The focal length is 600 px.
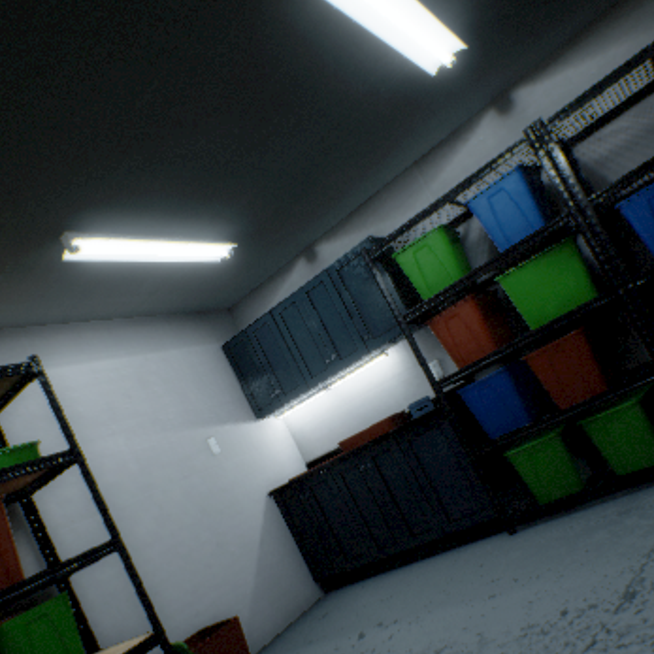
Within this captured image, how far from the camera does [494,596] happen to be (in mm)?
2658

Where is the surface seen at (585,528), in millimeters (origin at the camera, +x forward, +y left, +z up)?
(2994, -1319, -1039)

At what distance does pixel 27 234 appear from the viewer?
9.41 ft

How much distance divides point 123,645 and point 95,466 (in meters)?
1.18

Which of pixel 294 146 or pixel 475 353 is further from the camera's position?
pixel 475 353

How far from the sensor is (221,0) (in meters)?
2.21

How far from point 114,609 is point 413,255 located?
8.91ft

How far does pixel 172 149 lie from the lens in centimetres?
284

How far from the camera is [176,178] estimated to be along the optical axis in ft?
10.0

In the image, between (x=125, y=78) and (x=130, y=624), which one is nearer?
(x=125, y=78)

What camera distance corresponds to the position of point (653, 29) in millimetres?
3586

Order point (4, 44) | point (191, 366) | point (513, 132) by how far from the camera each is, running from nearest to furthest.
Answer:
point (4, 44) → point (513, 132) → point (191, 366)

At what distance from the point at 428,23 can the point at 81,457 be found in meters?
2.52

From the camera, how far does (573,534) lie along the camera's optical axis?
118 inches

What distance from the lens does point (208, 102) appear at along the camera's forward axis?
2666mm

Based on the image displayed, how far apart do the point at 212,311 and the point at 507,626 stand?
11.8 feet

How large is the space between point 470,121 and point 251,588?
136 inches

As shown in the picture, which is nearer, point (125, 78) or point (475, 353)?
point (125, 78)

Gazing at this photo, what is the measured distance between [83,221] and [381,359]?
232cm

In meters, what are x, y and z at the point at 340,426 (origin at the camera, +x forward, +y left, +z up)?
(4.84, -0.10, -0.83)

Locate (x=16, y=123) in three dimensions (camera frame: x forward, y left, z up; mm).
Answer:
(2235, 1107, 709)

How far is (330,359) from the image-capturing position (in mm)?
4459

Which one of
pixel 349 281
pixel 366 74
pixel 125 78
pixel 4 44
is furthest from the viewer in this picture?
pixel 349 281
